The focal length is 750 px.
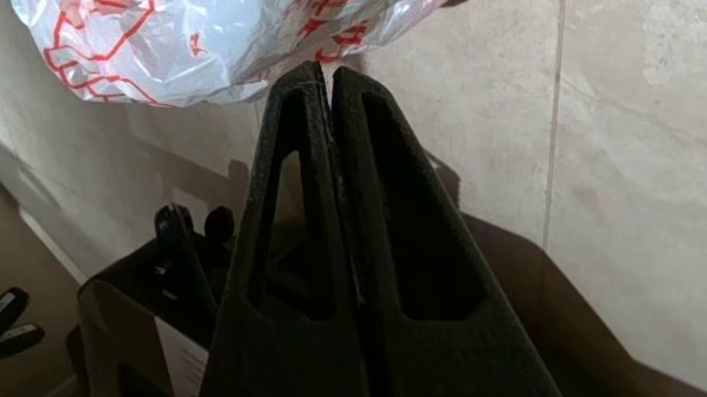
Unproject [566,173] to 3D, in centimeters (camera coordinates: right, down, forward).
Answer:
(15.3, -2.0, 57.6)

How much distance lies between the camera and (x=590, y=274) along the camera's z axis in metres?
0.61

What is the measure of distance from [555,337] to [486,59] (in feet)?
0.82

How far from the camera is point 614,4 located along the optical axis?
0.48 metres

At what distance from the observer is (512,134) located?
1.933 feet

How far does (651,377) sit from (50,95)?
33.95 inches

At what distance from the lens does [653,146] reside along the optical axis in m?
0.52

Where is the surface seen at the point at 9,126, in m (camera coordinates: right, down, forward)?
(-0.599, -0.122, 1.248)

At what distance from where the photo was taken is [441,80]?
0.60 m

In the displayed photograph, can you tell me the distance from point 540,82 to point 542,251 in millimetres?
148

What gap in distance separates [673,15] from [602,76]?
6.4cm

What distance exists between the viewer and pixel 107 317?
61.0cm

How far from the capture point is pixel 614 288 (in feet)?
1.98

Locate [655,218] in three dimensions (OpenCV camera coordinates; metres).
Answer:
(0.204, 0.012, 0.548)

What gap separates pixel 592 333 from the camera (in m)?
0.64

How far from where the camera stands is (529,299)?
2.178 ft
